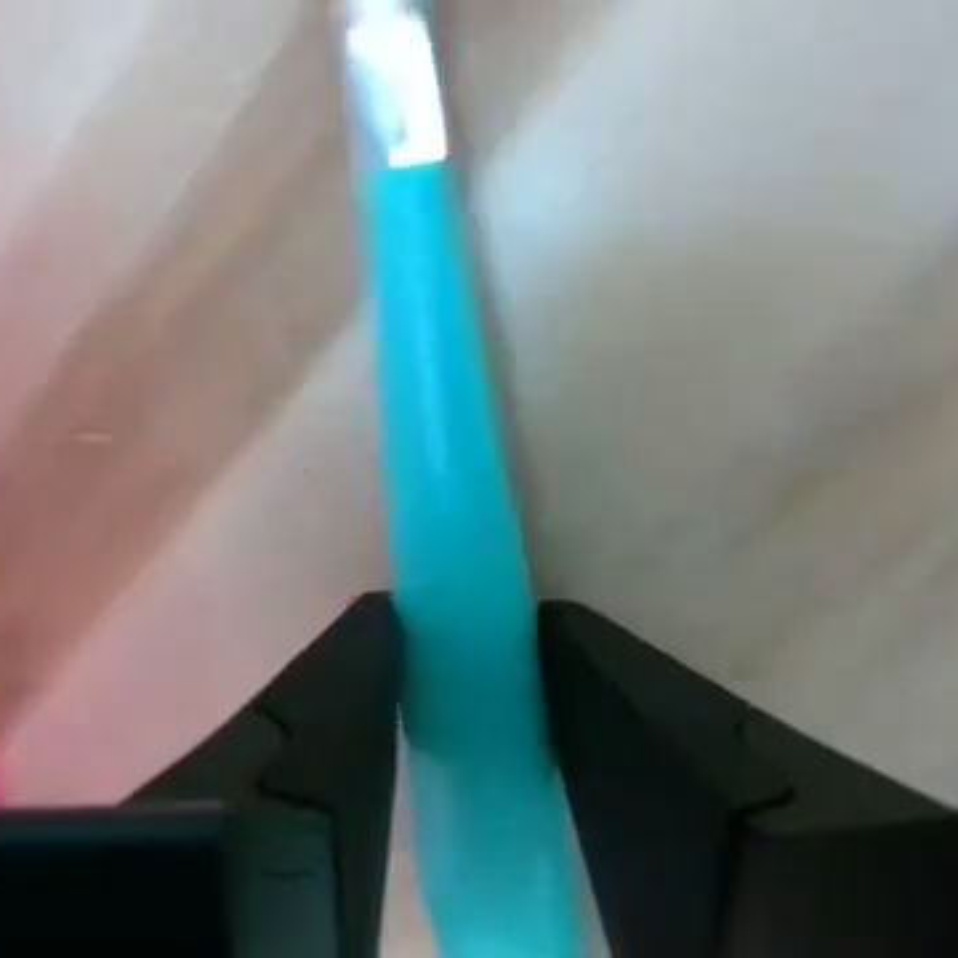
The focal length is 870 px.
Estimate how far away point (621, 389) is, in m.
0.098
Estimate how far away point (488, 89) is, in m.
0.095
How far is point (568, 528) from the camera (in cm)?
10.3
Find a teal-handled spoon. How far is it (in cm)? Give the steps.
Pixel: (429, 429)
Edges: (384, 491), (510, 472)
Apparent size = √((510 − 384)² + (491 − 472)²) = 127 px
Physical size ≈ 1.5 cm
Depth = focal length × physical size ÷ apparent size = 870 × 1.5 ÷ 127 = 10.3 cm
